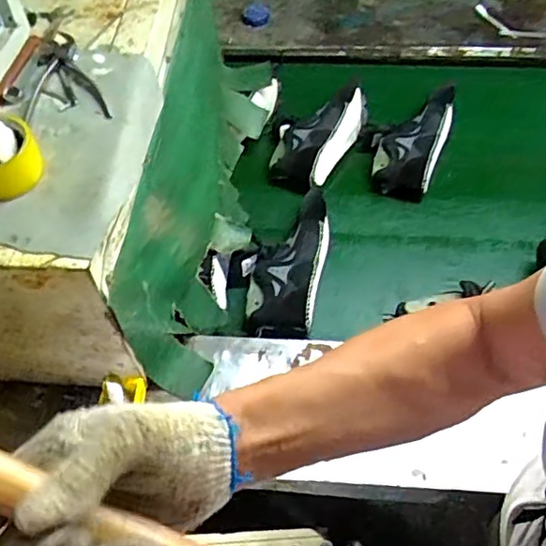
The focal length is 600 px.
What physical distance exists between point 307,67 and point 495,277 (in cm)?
62.1

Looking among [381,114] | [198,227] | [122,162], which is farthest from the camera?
[381,114]

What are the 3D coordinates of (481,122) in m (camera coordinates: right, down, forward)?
(0.429, -0.310, 1.252)

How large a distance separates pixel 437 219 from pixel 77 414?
987mm

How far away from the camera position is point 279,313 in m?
1.019

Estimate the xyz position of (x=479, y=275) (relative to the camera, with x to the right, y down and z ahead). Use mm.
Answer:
(387, 4, 1136)

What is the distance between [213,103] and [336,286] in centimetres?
42.6

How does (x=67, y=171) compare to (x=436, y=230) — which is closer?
(x=67, y=171)

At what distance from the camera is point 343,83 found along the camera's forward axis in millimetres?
1371

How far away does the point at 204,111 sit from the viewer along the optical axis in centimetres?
113.7

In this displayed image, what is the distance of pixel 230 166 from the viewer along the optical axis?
4.048ft

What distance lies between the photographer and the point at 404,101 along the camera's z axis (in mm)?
1337

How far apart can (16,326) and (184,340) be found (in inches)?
11.13

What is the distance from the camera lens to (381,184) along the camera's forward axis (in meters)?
1.221

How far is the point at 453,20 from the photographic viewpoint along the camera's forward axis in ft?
4.677

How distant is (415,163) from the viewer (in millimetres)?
1217

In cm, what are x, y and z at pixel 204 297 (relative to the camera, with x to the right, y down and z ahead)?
(-11.4, 4.2, 101.6)

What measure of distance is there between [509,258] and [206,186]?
22.88 inches

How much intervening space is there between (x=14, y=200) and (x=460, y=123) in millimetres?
881

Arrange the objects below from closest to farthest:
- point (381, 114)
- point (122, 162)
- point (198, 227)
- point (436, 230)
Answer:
point (122, 162)
point (198, 227)
point (436, 230)
point (381, 114)

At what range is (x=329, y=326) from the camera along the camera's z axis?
1042 millimetres

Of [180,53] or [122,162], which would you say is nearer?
[122,162]
